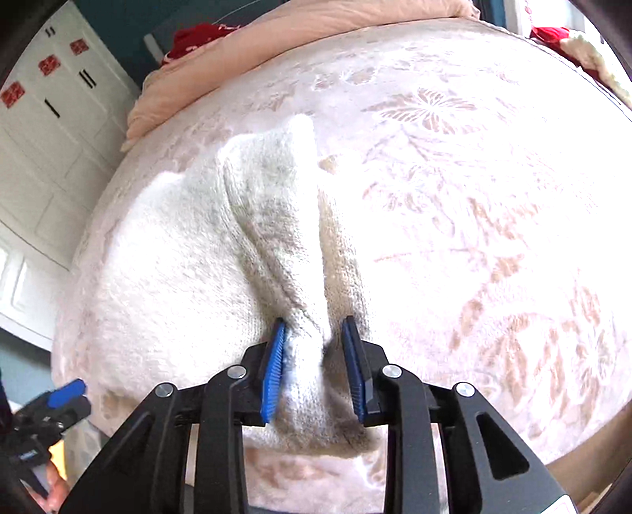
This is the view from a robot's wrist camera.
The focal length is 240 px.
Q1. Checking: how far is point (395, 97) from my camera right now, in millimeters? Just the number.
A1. 248

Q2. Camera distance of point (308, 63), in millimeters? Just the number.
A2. 431

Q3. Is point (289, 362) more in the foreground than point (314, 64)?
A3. Yes.

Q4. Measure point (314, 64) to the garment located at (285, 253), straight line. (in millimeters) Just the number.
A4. 529

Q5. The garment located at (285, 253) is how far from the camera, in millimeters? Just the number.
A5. 130

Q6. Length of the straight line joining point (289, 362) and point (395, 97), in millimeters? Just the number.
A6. 318

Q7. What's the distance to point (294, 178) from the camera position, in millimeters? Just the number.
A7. 143

